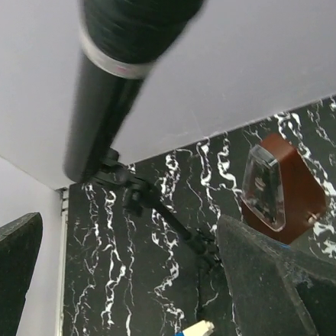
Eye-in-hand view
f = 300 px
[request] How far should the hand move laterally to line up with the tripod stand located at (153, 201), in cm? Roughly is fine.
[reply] Right 2 cm
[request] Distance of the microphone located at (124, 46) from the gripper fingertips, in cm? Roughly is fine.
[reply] 8 cm
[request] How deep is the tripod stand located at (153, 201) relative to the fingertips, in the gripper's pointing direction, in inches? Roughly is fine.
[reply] 4 in
